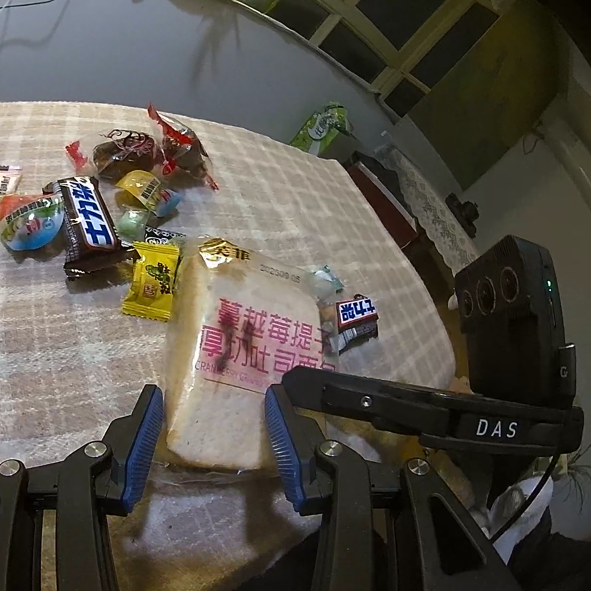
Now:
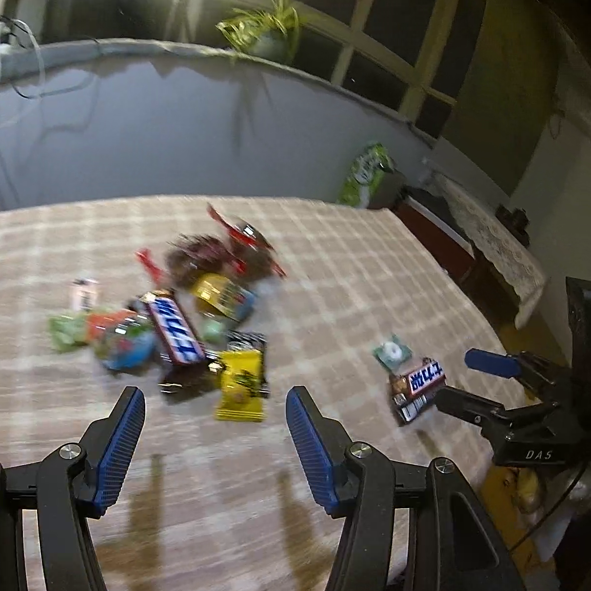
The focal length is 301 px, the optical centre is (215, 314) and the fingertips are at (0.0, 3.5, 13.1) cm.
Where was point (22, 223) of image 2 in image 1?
out of view
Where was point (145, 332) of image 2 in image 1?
[56, 212]
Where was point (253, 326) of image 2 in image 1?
[174, 226]
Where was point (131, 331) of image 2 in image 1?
[41, 211]
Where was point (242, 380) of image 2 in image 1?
[156, 272]
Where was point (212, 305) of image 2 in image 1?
[133, 196]
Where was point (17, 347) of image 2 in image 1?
out of view
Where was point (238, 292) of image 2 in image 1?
[164, 189]
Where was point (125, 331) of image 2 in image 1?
[35, 211]
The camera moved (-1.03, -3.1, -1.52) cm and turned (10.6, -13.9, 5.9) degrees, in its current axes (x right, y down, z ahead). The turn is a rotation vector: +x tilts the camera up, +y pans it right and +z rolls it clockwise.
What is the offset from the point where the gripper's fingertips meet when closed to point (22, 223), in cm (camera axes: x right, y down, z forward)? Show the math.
Match in image 1: out of view, so can't triangulate
Estimated depth ≈ 25.1 cm
Right of the camera ≈ -19.8 cm
Down from the camera ≈ -9.4 cm
From the fingertips = (right, down, depth) - fingertips = (-19.8, -9.4, 25.1) - (0.0, 3.5, 13.1) = (-19.8, -12.9, 12.0) cm
Between the fingers? no
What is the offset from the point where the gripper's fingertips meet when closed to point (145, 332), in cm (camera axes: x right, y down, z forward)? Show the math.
Match in image 1: (56, 212)
Lens distortion: too large to triangulate
Estimated depth ≈ 18.2 cm
Right of the camera = (x - centre x) · depth / focal length = (145 - 215) · 18.2 / 301 = -4.2 cm
Down from the camera = (y - centre y) · depth / focal length = (332 - 314) · 18.2 / 301 = 1.1 cm
From the fingertips = (right, down, depth) - fingertips = (-4.2, 1.1, 18.2) - (0.0, 3.5, 13.1) = (-4.2, -2.4, 5.1) cm
Between the fingers? no
